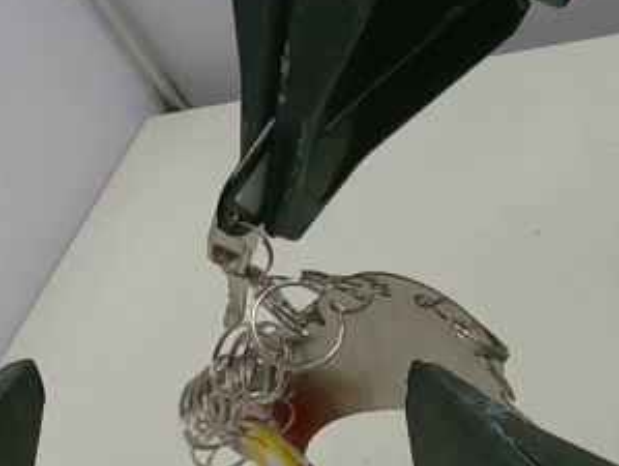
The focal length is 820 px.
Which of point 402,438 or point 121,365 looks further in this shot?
point 121,365

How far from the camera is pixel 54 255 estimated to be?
0.87 metres

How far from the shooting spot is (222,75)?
99.0 cm

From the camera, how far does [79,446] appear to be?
0.67 metres

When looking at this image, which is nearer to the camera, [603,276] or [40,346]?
[603,276]

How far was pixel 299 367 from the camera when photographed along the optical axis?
224 millimetres

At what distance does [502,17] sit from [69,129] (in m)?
0.77

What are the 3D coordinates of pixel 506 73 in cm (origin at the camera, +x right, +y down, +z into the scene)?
(17.2, -14.0, 74.9)

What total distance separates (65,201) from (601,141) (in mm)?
547

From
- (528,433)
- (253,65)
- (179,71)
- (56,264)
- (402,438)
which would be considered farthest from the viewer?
(179,71)

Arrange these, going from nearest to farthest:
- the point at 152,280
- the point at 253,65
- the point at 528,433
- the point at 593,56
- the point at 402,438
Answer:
the point at 528,433, the point at 253,65, the point at 402,438, the point at 593,56, the point at 152,280

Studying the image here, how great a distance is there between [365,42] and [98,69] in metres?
0.82

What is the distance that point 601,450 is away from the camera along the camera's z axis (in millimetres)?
479

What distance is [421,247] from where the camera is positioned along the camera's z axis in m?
0.65

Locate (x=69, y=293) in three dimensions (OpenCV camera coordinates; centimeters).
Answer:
(-24.9, 6.2, 82.2)

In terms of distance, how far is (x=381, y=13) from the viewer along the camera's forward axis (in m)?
0.18

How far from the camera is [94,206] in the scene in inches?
36.14

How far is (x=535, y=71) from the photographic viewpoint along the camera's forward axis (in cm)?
73.2

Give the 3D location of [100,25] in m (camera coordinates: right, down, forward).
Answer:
(-0.245, -0.241, 0.944)

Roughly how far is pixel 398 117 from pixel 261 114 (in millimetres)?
37

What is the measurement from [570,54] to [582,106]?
73 mm

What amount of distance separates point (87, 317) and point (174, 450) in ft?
0.70

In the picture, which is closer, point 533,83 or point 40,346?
point 533,83
